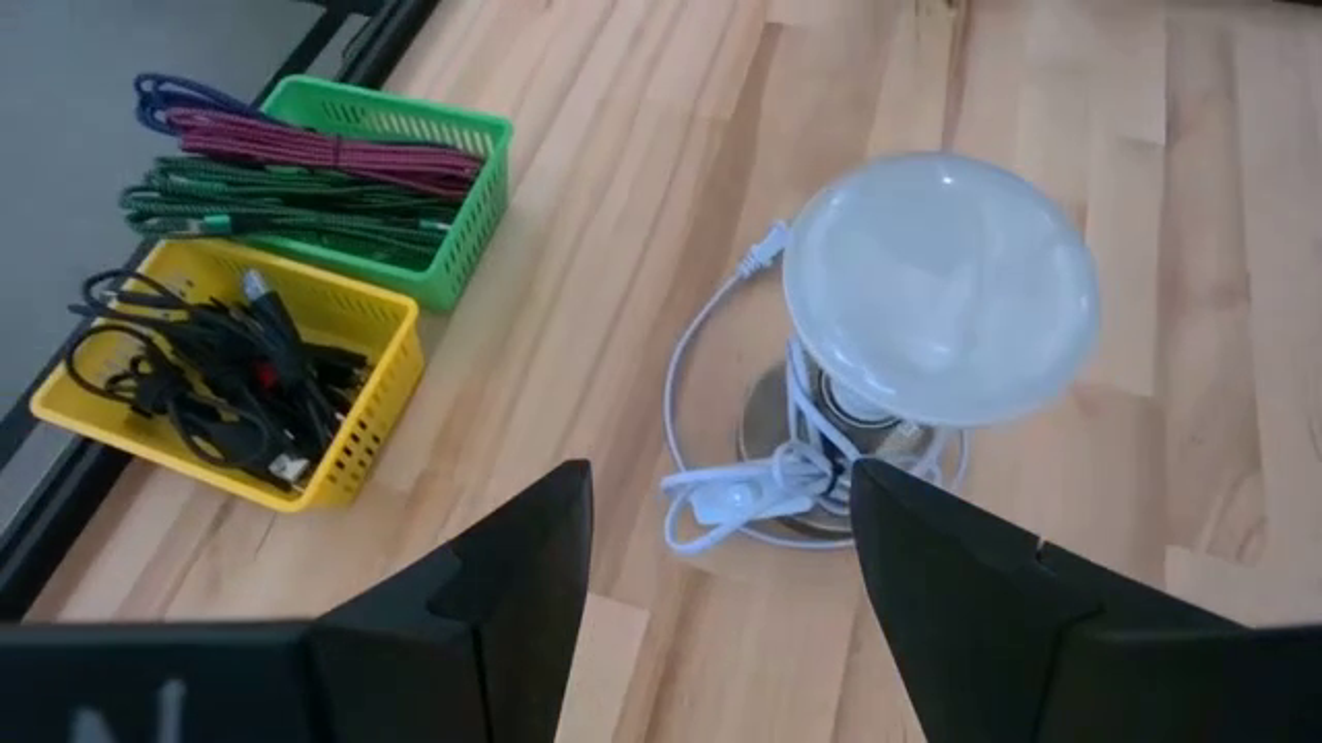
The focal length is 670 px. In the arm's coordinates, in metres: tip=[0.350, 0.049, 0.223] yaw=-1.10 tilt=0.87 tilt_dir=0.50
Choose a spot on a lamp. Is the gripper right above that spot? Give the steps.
Lamp: at (940, 279)
Going straight down, the gripper lands at: (705, 664)
Error right in the image ~ 0.067 m
Error up in the image ~ 0.084 m
Image right, in the arm's axes = (cos(yaw), sin(yaw)) = (cos(-1.10), sin(-1.10)) = (0.454, -0.891)
Image up, in the arm's axes = (-sin(yaw), cos(yaw)) = (0.891, 0.454)
Move = error right * image right + error up * image up = 0.067 * (0.454, -0.891) + 0.084 * (0.891, 0.454) = (0.105, -0.022) m
New position = tip + move = (0.350, 0.049) + (0.105, -0.022) = (0.455, 0.027) m
Distance to move = sqrt(0.105**2 + (-0.022)**2) = 0.107 m
Lined up (within 0.02 m)? 0.107 >= 0.02, so no
